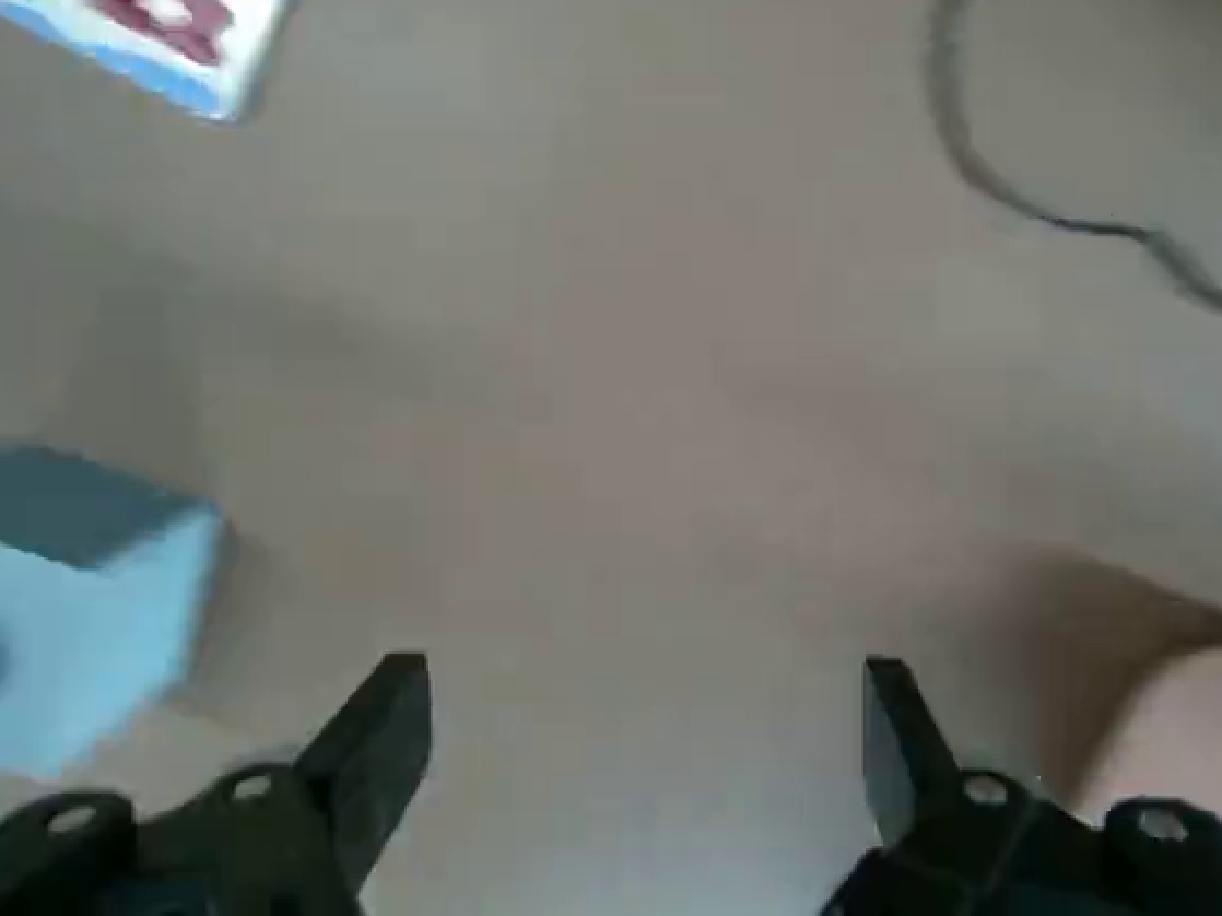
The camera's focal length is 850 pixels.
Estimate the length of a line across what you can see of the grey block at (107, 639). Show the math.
Physical span ≈ 11.5 cm
Opposite edges: (107, 466), (107, 735)
Span in the image = 735 − 466 = 269 px
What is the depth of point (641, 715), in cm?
39.8
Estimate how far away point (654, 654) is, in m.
0.392
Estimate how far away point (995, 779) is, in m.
0.099
